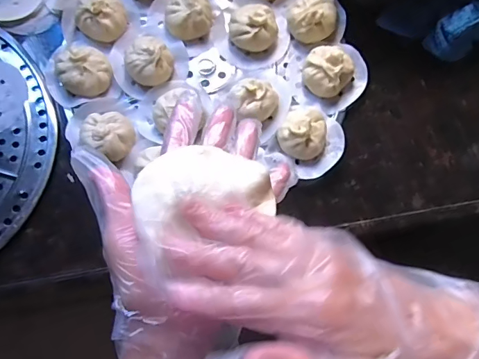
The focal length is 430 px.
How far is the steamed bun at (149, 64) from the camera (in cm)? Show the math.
Endpoints: (149, 35), (149, 87)
Physical size ≈ 6.2 cm
Size in the image = 87 − 35 = 52 px
Distance = focal length × physical size ÷ size in the image = 430 × 6.2 ÷ 52 = 51.3 cm
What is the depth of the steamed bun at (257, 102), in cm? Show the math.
Endpoints: (231, 96), (279, 97)
Physical size ≈ 5.6 cm
Size in the image = √((279 − 231)² + (97 − 96)²) = 48 px
Distance = focal length × physical size ÷ size in the image = 430 × 5.6 ÷ 48 = 50.2 cm
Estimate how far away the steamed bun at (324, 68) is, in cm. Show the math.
Endpoints: (301, 72), (354, 72)
Physical size ≈ 6.3 cm
Size in the image = 354 − 301 = 53 px
Distance = focal length × physical size ÷ size in the image = 430 × 6.3 ÷ 53 = 51.1 cm
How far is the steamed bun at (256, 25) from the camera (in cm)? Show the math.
Endpoints: (253, 3), (253, 54)
Physical size ≈ 6.2 cm
Size in the image = 54 − 3 = 51 px
Distance = focal length × physical size ÷ size in the image = 430 × 6.2 ÷ 51 = 52.3 cm
